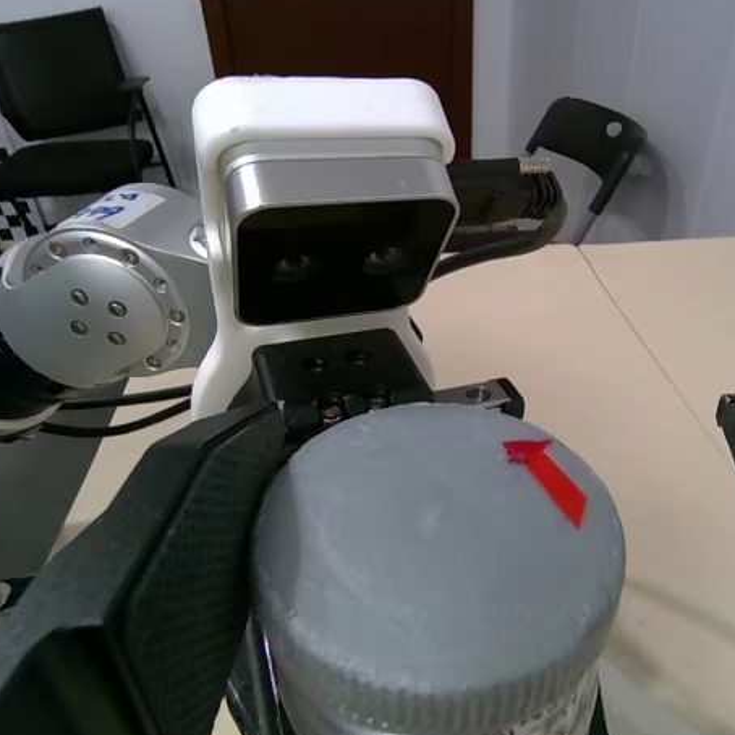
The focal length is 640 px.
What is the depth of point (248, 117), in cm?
11.0
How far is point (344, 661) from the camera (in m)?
0.07
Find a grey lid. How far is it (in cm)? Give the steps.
Pixel: (436, 601)
Opposite edges: (254, 569), (624, 569)
Span in the image = 624 - 254 = 370 px
Real span ~ 4.4 cm
Distance from the camera = focal length * real span / span in the image = 640 * 4.4 / 370 = 7.6 cm
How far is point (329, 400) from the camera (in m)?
0.14
